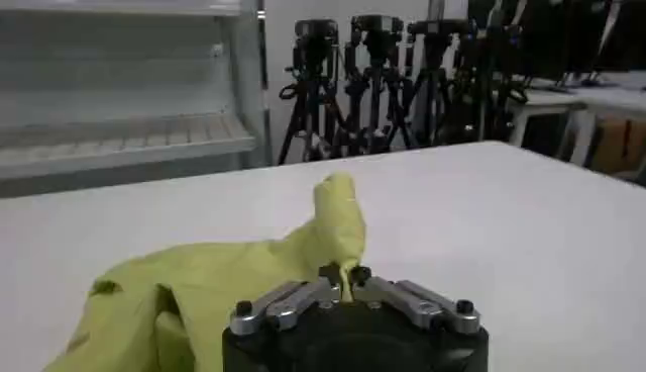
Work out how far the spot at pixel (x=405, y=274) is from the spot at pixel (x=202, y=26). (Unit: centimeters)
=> Straight line: 117.4 centimeters.
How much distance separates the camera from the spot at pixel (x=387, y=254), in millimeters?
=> It's about 371 millimeters away.
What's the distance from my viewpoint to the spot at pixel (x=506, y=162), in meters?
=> 0.646 meters, roughly.
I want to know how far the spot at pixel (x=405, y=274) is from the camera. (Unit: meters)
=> It's 0.338 meters away.
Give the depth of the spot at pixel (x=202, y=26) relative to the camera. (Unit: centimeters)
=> Estimated at 116.4 centimeters.
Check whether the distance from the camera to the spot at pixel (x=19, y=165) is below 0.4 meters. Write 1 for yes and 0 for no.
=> 0
